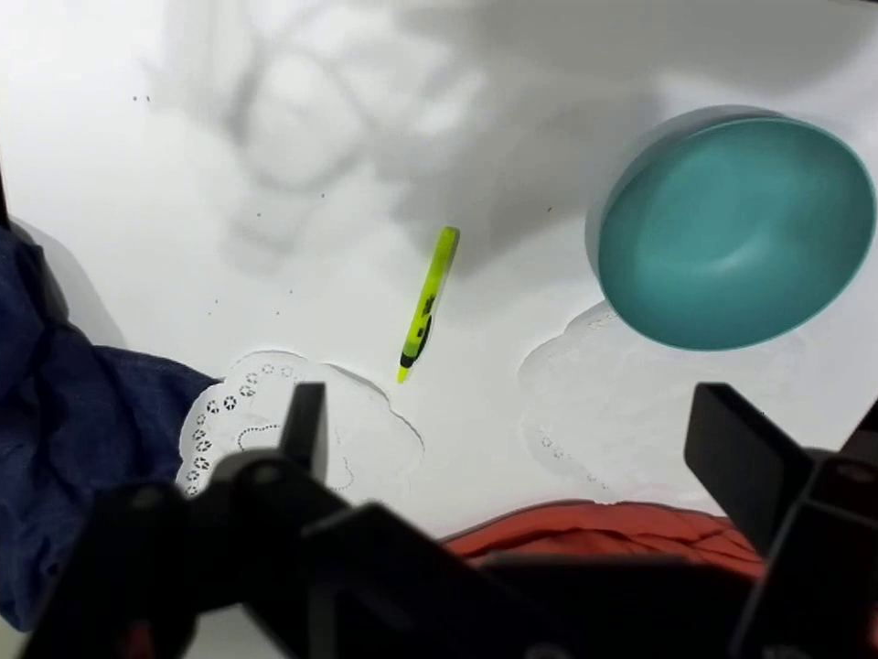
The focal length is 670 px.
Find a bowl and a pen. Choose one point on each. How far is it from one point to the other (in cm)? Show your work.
Bowl: pixel (742, 209), depth ~ 49.8 cm
Pen: pixel (449, 236), depth ~ 52.8 cm
Difference in the image plane ~ 21.4 cm
Depth difference = 52.8 - 49.8 = 3.0 cm
Straight-line distance = sqrt(difference in the image plane**2 + depth difference**2) = sqrt(21.4**2 + 3.0**2) = 21.6 cm
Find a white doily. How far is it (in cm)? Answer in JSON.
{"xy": [233, 422], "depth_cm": 63.1}
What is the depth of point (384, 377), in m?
0.611
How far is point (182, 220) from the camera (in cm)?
54.8
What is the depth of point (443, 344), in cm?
58.6
